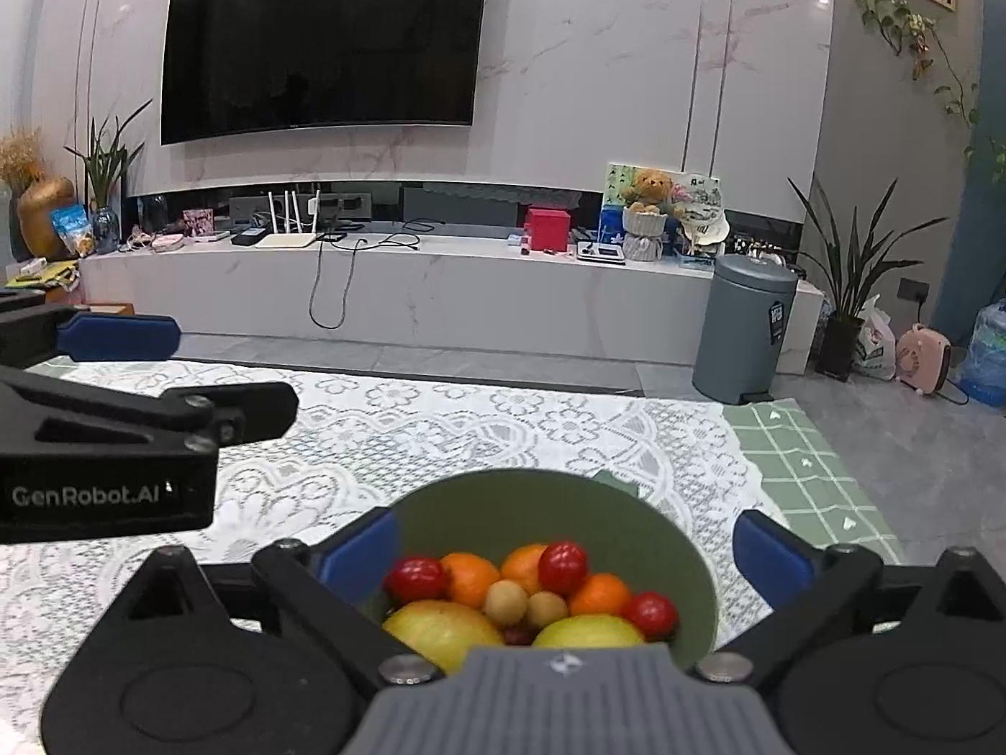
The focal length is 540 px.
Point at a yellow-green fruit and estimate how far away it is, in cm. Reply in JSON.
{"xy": [581, 630], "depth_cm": 26.1}
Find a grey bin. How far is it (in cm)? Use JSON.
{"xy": [749, 301], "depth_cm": 139.5}
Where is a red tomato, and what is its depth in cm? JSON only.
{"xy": [561, 561], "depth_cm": 30.6}
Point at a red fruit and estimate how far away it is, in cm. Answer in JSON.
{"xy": [414, 578], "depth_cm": 28.5}
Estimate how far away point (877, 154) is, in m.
1.644
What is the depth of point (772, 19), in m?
1.447
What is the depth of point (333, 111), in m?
1.461
